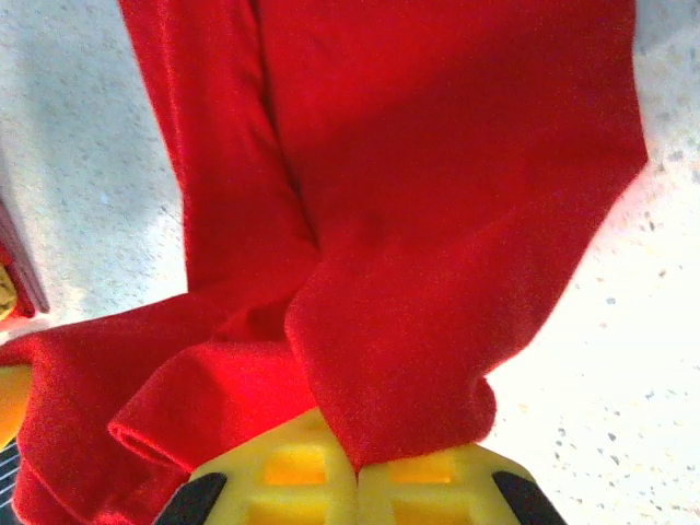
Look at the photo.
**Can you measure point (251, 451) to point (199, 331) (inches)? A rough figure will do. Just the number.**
5

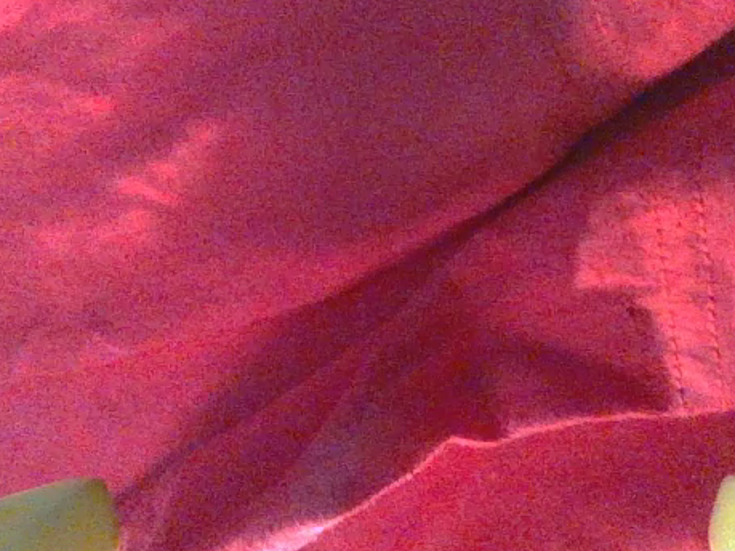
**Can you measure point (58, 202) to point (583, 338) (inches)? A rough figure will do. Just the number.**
5

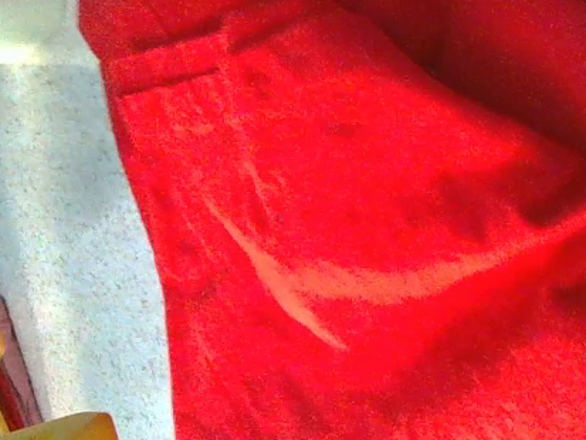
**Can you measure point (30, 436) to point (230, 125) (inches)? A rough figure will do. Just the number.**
6

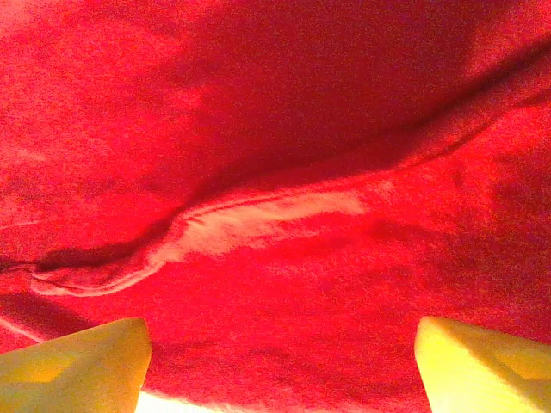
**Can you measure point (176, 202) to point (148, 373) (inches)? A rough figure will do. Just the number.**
4

